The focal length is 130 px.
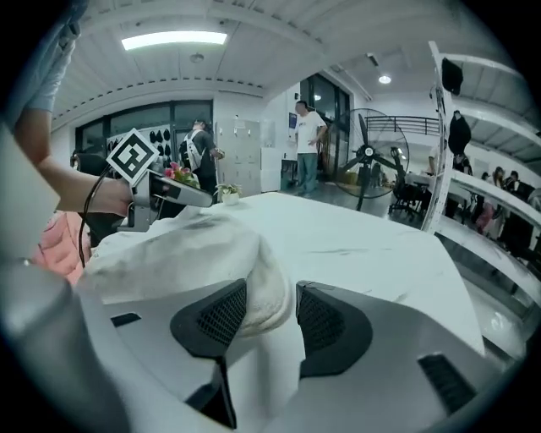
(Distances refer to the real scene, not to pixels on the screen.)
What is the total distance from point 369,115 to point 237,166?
7.00m

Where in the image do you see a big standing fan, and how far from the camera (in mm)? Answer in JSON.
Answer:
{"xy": [367, 156], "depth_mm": 834}

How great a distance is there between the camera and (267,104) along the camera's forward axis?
2.60 meters

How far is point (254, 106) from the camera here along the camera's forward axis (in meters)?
2.47

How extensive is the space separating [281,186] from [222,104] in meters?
2.40

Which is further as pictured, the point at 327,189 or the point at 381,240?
the point at 327,189

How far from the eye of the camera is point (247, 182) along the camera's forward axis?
271.8cm

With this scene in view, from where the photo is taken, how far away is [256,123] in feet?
7.64

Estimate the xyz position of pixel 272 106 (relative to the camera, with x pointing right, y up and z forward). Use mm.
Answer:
(30, 2920, 2670)

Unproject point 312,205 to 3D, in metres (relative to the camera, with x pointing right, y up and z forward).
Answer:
(0.153, 0.052, 0.464)

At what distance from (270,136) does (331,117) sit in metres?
3.60

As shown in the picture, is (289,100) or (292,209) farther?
(289,100)

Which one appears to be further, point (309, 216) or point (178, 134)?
point (178, 134)

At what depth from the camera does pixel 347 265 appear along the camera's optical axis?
174 millimetres

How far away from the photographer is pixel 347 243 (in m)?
0.23

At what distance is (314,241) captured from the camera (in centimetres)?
24.0

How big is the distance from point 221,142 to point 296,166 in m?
2.27

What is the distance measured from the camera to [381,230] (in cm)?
27.4
